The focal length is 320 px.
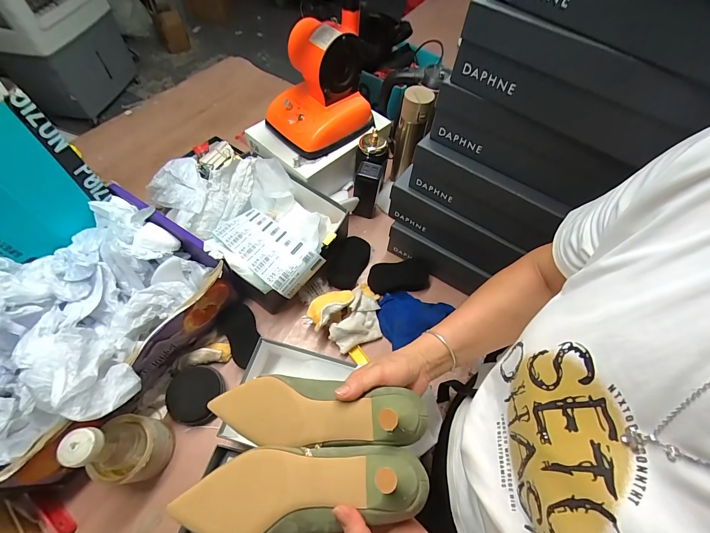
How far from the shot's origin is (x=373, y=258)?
751 mm

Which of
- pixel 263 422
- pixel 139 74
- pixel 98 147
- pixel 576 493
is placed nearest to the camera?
pixel 576 493

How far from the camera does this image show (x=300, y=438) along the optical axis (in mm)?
336

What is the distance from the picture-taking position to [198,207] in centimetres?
65.9

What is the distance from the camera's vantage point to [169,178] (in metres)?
0.672

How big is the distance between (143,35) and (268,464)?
279.4 cm

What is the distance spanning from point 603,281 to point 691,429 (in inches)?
4.08

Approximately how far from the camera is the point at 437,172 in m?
0.539

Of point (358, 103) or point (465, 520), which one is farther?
point (358, 103)

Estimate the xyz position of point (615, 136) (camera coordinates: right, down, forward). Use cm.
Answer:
(29.2, -14.5, 36.1)

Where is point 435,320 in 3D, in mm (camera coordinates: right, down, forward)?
(158, 106, 629)

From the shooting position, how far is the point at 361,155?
2.591 feet

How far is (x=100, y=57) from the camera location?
5.635 feet

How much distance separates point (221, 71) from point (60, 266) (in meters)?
0.783

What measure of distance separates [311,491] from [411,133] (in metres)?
0.695

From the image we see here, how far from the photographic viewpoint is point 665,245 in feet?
0.672

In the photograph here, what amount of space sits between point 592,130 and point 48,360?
0.704 meters

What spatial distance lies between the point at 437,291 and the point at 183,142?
2.540 ft

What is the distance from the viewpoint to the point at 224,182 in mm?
693

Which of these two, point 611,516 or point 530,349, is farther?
point 530,349

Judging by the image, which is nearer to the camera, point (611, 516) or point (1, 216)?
point (611, 516)

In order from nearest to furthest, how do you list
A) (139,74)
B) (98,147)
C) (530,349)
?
1. (530,349)
2. (98,147)
3. (139,74)

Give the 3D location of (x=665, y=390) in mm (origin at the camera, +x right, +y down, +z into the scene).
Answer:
(170, 68, 177)
